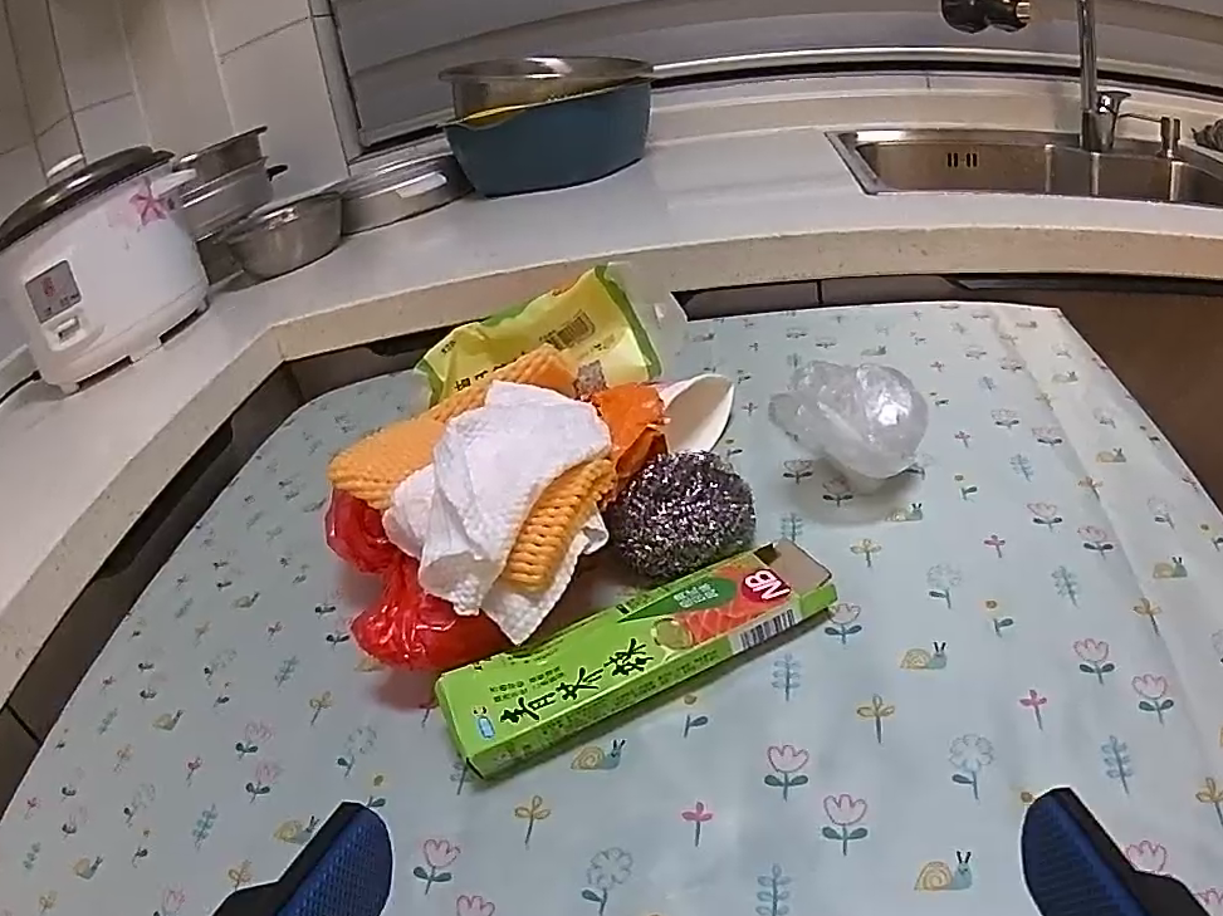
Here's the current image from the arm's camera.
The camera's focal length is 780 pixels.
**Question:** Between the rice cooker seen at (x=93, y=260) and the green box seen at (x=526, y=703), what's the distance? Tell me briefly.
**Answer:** That's roughly 725 mm.

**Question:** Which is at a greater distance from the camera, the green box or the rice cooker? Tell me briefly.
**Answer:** The rice cooker, by depth.

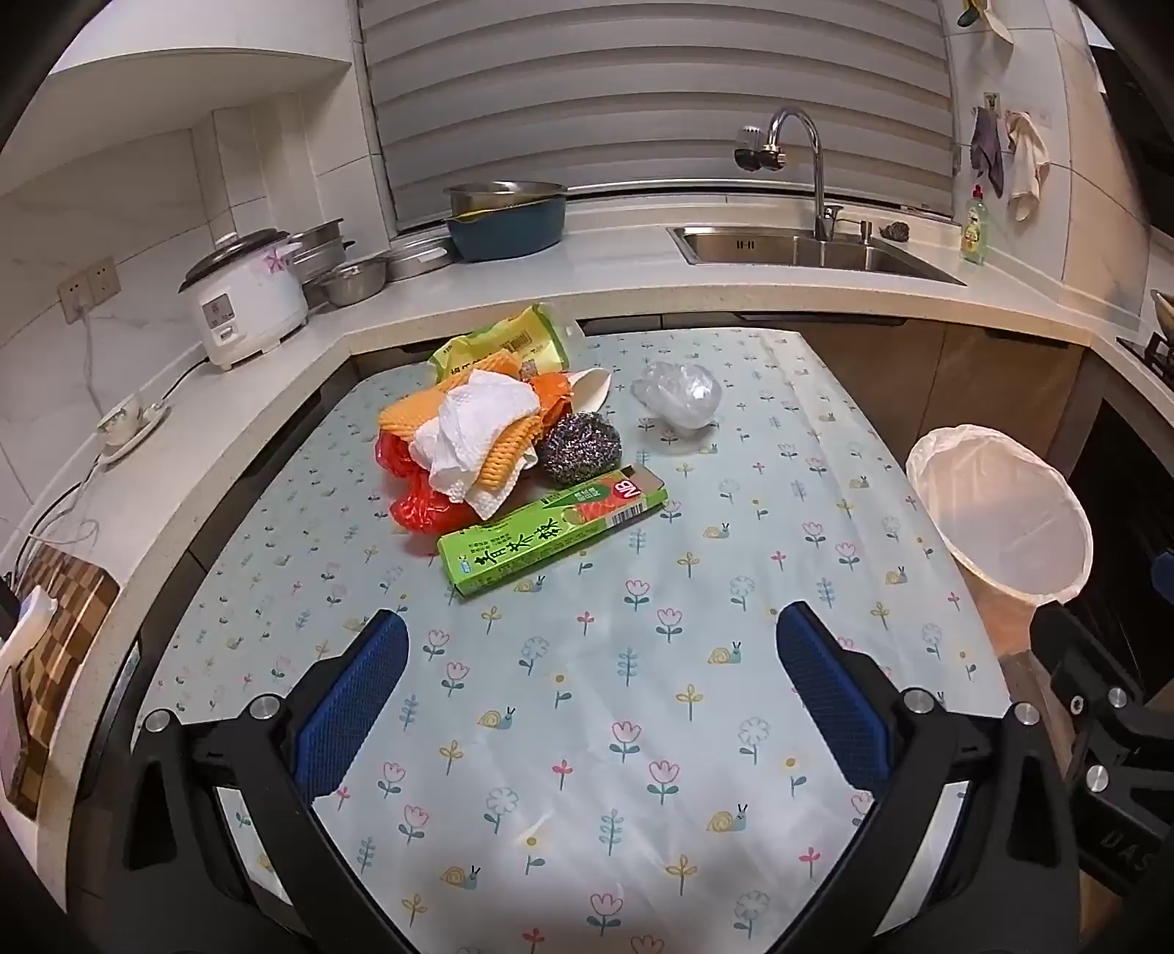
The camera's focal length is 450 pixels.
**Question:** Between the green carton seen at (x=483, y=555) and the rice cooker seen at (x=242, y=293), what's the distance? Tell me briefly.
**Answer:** That's roughly 724 mm.

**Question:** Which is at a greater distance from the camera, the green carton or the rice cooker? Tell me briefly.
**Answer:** The rice cooker, by depth.

